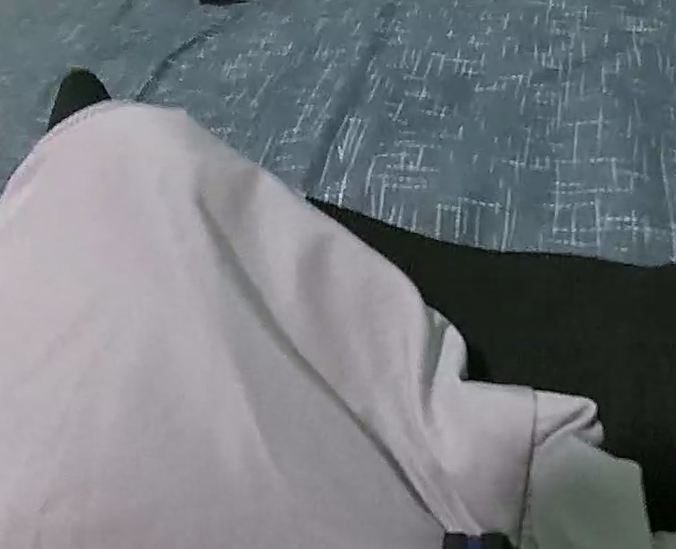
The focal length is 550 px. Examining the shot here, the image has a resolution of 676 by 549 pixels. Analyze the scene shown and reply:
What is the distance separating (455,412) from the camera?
112mm

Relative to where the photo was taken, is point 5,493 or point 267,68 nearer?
point 5,493

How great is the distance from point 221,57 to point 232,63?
0.041ft

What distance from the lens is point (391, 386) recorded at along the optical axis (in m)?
0.120

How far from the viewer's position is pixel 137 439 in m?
0.127

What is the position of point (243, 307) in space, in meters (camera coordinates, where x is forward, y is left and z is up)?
(0.134, 0.023, -0.007)

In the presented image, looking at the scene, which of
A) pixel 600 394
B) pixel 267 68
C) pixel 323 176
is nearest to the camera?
pixel 600 394

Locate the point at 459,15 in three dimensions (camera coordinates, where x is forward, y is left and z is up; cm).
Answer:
(22.6, -4.6, 11.8)

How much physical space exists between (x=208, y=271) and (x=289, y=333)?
2.9cm

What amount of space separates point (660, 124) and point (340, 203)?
0.362 ft

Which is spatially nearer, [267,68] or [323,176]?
[323,176]

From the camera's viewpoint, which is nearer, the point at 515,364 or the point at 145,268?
the point at 515,364

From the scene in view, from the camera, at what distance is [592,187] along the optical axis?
0.153m

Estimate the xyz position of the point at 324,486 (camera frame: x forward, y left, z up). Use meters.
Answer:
(0.111, 0.004, -0.044)

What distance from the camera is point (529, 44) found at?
20.2 centimetres

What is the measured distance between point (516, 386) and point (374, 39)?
0.174m

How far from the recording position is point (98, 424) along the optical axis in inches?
5.25

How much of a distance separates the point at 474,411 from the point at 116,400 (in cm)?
9.1

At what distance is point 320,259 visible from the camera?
0.459 feet

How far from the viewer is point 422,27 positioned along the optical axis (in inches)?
8.90

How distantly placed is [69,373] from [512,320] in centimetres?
12.2

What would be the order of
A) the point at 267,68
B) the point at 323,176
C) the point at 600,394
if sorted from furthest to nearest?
the point at 267,68
the point at 323,176
the point at 600,394

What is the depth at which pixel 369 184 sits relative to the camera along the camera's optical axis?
0.178 m
